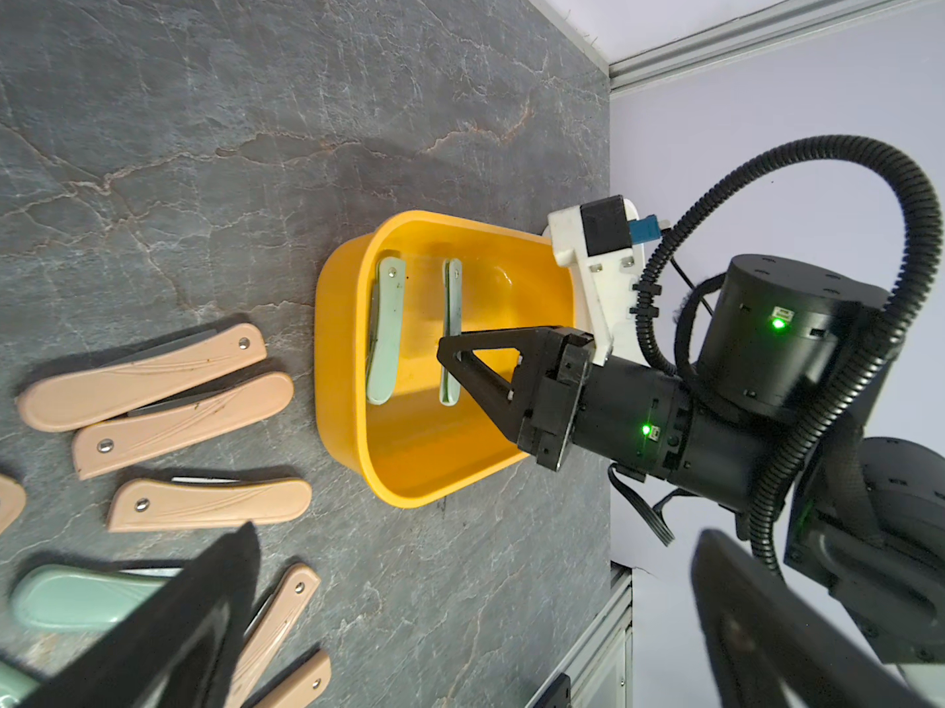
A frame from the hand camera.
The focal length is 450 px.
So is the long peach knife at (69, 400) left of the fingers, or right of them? Left!
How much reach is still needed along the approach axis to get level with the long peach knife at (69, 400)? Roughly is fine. About 0.09 m along the axis.
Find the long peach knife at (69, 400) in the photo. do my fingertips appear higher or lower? In the photo, the fingertips appear lower than the long peach knife at (69, 400).
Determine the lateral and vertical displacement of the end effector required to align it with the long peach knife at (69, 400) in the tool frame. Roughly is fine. It's 0.16 m left and 0.03 m down.
